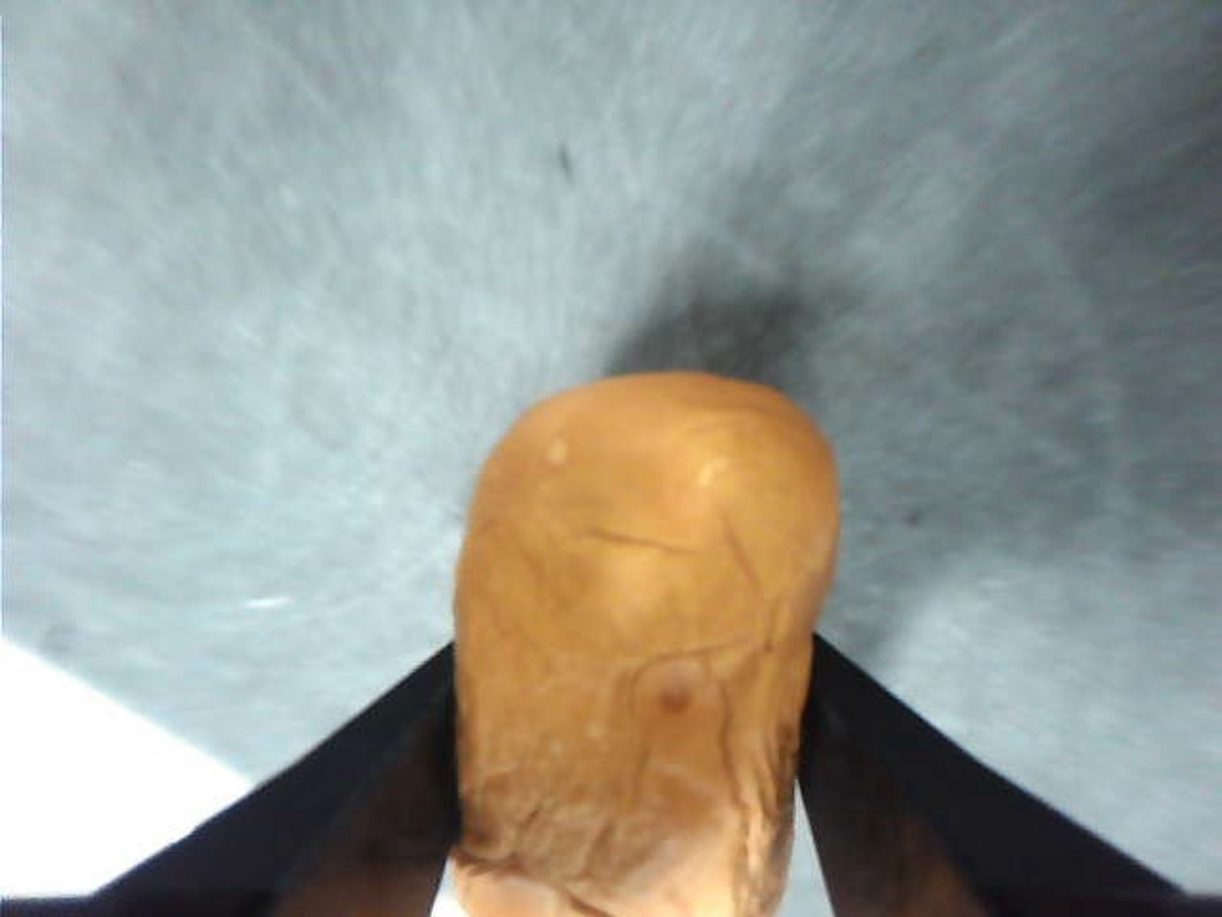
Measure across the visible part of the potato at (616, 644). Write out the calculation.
Actual size ≈ 4.2 cm
Opposite edges: (455, 643), (812, 646)
Size in pixels = √((812 − 455)² + (646 − 643)²) = 357 px
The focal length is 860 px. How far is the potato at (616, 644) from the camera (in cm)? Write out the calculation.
Distance from the camera = focal length × actual size ÷ size in pixels = 860 × 4.2 ÷ 357 = 10.1 cm
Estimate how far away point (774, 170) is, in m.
0.131
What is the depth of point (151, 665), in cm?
18.0
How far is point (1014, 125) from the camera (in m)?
0.124
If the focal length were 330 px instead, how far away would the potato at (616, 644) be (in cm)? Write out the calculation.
Distance from the camera = focal length × actual size ÷ size in pixels = 330 × 4.2 ÷ 357 = 3.9 cm
